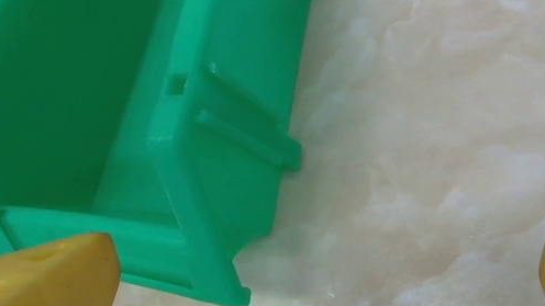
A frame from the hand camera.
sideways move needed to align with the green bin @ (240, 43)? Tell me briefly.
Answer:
From here, 1.2 inches to the left.
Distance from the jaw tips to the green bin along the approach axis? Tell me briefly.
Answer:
Approx. 2.9 inches.
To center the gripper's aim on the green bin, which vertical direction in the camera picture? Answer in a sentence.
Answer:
Shift up, then it points at the green bin.
